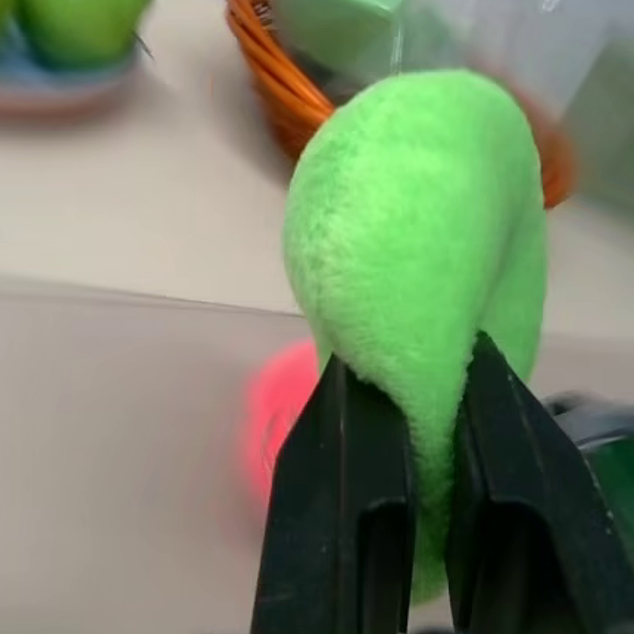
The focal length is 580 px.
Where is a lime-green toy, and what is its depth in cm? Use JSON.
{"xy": [415, 244], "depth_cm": 6.8}
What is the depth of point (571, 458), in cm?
6.3
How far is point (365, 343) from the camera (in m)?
0.07
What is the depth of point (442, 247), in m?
0.07
